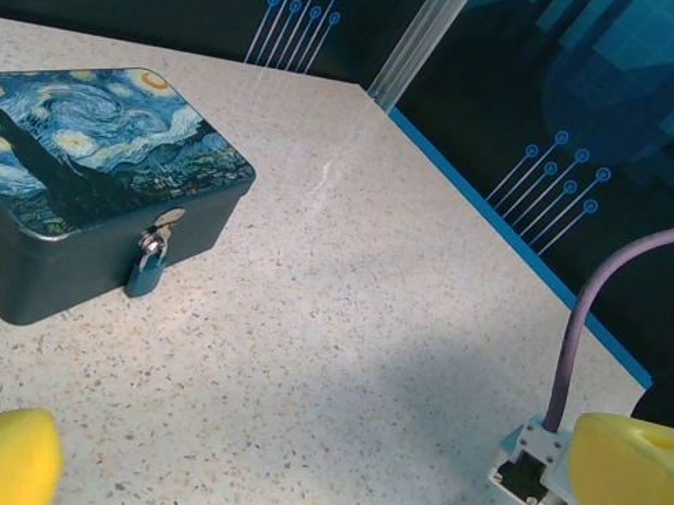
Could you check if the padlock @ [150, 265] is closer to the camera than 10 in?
no
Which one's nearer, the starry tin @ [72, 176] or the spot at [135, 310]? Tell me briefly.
It looks like the starry tin @ [72, 176] is nearer.
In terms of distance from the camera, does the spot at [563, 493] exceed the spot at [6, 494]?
yes
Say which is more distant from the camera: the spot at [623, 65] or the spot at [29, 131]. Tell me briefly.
I'd go with the spot at [623, 65].
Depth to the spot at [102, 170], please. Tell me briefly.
It's 11.5 in away.
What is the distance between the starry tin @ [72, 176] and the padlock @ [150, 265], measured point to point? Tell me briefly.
I'd say 3.0 in.
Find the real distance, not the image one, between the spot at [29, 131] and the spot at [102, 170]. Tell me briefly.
1.7 in
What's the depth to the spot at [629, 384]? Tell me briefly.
About 24.2 in.
